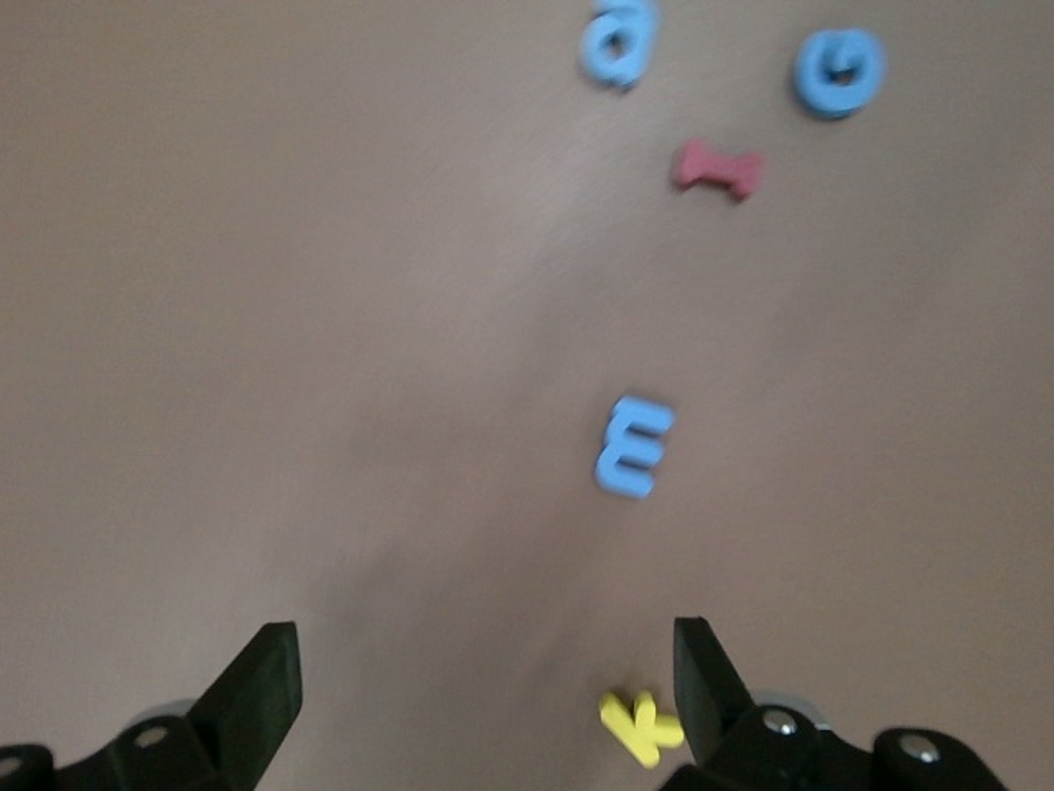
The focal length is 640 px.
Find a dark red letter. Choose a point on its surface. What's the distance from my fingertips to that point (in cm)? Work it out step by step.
Where the fingertips would meet: at (488, 630), depth ≈ 16.4 cm
Dark red letter: at (717, 170), depth ≈ 25.0 cm
Ahead = object depth - fingertip depth = 25.0 - 16.4 = 8.6 cm
Right of the fingertips ≈ 8.4 cm
Down from the fingertips ≈ -15.0 cm
Straight-line distance = √(ahead² + right² + down²) = √(8.6² + 8.4² + (-15.0)²) = 19.2 cm
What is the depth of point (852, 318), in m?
0.262
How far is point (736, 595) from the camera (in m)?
0.271
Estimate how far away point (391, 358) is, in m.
0.260
